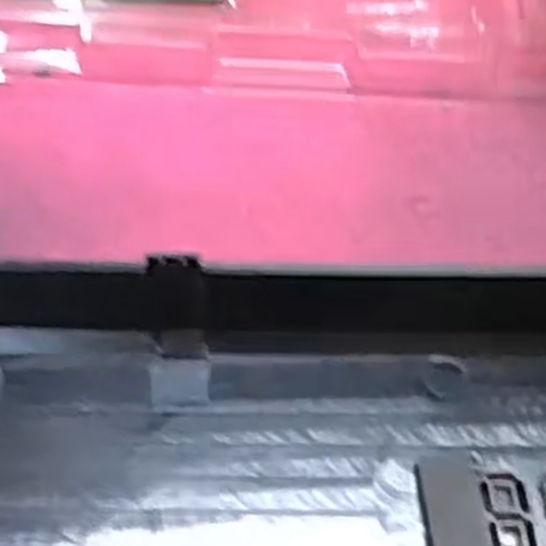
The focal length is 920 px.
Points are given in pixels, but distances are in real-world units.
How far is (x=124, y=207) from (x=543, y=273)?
14.1cm

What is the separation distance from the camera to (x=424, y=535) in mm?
264

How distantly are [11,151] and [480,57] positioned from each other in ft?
0.583

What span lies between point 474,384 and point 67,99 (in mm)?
173

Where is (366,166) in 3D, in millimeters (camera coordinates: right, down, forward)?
(33, -38, 324)

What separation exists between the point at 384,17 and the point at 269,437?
0.566ft

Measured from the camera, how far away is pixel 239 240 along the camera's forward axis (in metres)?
0.305

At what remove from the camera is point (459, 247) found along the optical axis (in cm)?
31.2

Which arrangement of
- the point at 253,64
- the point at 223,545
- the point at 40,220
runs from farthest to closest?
the point at 253,64 > the point at 40,220 > the point at 223,545

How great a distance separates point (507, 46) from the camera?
0.352 m

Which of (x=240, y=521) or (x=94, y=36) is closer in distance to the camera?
(x=240, y=521)

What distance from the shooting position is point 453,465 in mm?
268

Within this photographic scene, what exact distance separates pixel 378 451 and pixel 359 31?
16.2 cm

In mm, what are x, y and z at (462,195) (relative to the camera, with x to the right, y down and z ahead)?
(66, -27, 322)

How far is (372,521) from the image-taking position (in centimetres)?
26.5

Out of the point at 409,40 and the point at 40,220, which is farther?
the point at 409,40

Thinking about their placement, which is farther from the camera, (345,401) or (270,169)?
(270,169)

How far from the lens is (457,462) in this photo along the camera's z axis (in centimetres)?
26.8

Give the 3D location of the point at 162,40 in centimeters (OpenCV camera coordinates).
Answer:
(-4.2, -8.8, 34.1)

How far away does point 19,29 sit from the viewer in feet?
1.114

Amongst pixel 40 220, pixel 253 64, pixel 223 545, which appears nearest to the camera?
pixel 223 545

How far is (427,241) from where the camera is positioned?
312 millimetres

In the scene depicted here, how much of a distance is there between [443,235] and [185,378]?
101 mm
